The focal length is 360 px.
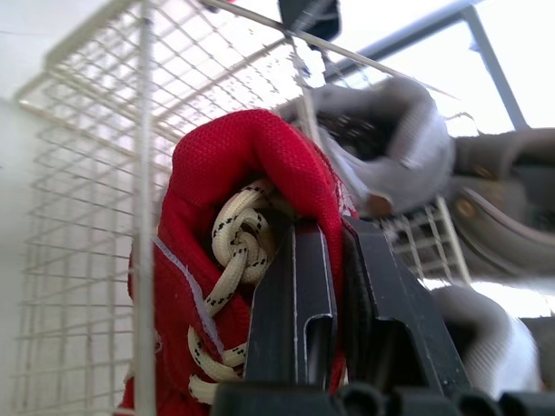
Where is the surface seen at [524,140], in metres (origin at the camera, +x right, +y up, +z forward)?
(0.112, 0.031, 0.157)

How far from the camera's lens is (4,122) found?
194 millimetres

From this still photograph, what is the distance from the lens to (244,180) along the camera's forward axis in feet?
0.33

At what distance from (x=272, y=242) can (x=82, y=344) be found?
0.15 meters

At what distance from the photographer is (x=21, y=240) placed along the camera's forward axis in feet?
0.59

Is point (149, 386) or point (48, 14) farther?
point (48, 14)

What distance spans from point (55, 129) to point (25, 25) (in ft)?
0.25

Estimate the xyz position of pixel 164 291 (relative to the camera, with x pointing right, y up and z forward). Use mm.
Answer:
(-29, -22, 92)

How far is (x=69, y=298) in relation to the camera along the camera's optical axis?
19.0 centimetres

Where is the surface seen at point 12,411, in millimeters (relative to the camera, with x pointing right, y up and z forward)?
(-115, -88, 152)

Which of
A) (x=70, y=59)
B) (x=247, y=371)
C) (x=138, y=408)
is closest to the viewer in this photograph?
(x=247, y=371)

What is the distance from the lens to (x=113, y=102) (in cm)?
20.9

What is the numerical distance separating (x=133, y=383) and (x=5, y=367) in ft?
0.33

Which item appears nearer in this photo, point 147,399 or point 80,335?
point 147,399

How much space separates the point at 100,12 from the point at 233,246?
0.460 feet

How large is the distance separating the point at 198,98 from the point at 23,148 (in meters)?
0.10

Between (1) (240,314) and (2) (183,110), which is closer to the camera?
(1) (240,314)

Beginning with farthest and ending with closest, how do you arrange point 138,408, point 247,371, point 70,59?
1. point 70,59
2. point 138,408
3. point 247,371

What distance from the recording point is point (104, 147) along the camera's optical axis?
0.23m

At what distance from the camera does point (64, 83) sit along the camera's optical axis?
197mm

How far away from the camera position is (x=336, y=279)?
78 mm

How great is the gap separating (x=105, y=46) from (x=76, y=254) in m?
0.11

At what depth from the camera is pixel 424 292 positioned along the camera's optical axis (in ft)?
0.22
